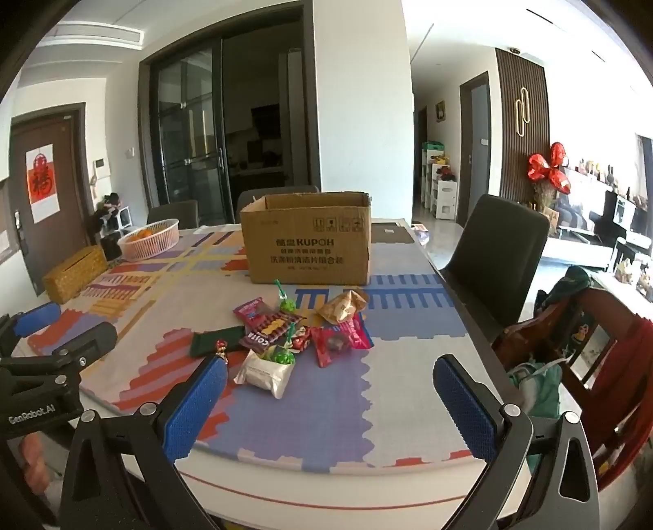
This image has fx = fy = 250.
Operator: does the white pouch @ column 267, row 371 sit further than 7 inches away from the lens
Yes or no?
Robot: Yes.
Operator: does the surface at column 176, row 170 sit further than 100 inches away from the lens
Yes or no?
Robot: No.
Operator: does the open cardboard box @ column 308, row 240 sit further than 32 inches away from the lens
Yes or no?
Robot: No.
Operator: does the surface at column 392, row 186 sit further than 37 inches away from the lens
Yes or no?
Robot: Yes.
Operator: does the surface at column 312, row 195 sit further than 10 inches away from the lens
Yes or no?
Robot: Yes.
Operator: does the surface at column 321, row 66 sit further than 100 inches away from the lens
Yes or no?
Robot: No.
Operator: Which sits closer to the camera, the surface at column 282, row 410 or the surface at column 335, row 453, in this frame?
Robot: The surface at column 335, row 453.
Operator: What's the as-the-crow-flies distance from the white pouch @ column 267, row 371 to the open cardboard box @ column 308, row 240, in inches?
Robot: 9.5 inches.
